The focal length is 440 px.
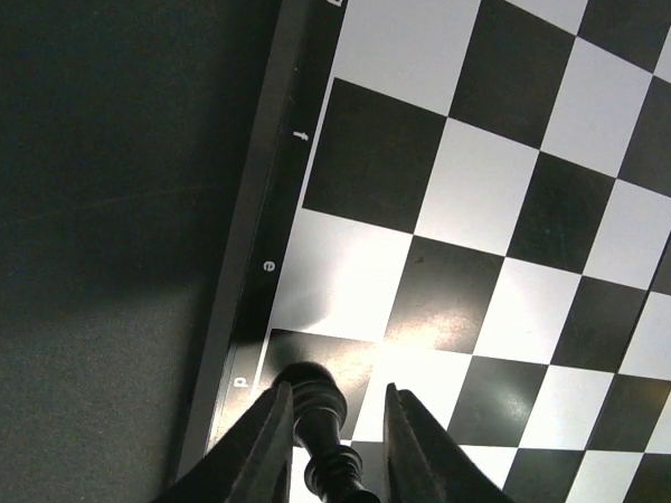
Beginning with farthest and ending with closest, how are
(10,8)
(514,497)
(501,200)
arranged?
1. (514,497)
2. (501,200)
3. (10,8)

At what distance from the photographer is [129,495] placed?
5.01 inches

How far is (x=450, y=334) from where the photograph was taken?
12.9cm

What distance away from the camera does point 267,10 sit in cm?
10.9

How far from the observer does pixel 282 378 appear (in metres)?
0.115

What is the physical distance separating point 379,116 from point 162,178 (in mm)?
56

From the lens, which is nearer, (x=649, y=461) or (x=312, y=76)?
(x=312, y=76)

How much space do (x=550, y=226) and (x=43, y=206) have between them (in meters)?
0.137

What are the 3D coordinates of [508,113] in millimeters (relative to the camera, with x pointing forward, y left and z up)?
(118, -46, 37)

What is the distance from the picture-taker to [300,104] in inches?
4.00

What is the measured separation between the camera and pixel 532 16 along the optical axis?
4.49 inches

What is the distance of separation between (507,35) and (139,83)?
93mm

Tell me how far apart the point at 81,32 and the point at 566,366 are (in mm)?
168

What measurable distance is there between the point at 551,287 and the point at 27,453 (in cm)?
15.8

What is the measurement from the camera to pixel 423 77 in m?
0.109

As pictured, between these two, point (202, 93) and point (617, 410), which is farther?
point (617, 410)

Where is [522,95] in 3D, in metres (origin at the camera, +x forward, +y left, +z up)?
(0.118, -0.050, 0.042)

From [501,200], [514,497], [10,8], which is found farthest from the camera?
[514,497]

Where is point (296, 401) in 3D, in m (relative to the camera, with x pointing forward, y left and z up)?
(0.108, 0.010, -0.037)

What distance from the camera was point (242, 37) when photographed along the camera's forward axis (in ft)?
0.357

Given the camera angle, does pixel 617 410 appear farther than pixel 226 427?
Yes

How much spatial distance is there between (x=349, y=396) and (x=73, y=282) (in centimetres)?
7.9

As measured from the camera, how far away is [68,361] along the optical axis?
4.49 inches
